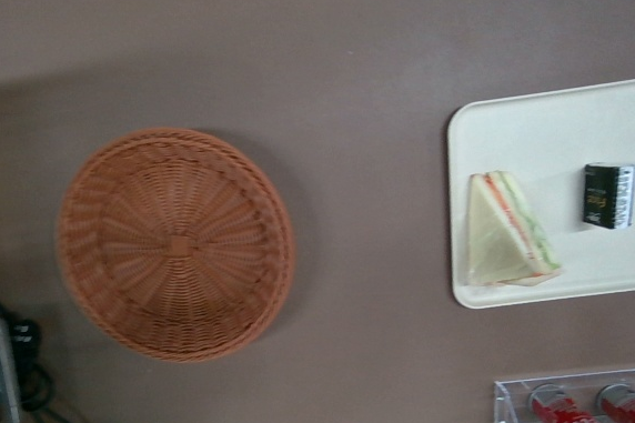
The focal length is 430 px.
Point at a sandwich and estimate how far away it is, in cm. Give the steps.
Pixel: (510, 230)
Edges: (512, 177), (514, 284)
Span in the image = √((514 - 512)² + (284 - 177)²) = 107 px
Real span ≈ 13.5 cm
Distance from the camera = focal length × real span / span in the image = 430 × 13.5 / 107 = 54.3 cm
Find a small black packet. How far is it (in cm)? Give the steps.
Pixel: (607, 197)
Edges: (607, 227), (610, 165)
Span in the image = √((610 - 607)² + (227 - 165)²) = 62 px
Real span ≈ 7.3 cm
Distance from the camera = focal length × real span / span in the image = 430 × 7.3 / 62 = 50.6 cm
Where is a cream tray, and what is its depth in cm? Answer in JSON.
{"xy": [524, 116], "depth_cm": 52.3}
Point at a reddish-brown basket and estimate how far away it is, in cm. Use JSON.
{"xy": [174, 244], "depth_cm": 56.4}
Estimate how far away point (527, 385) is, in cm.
62.3
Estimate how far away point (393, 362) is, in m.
0.62
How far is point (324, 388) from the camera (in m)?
0.63
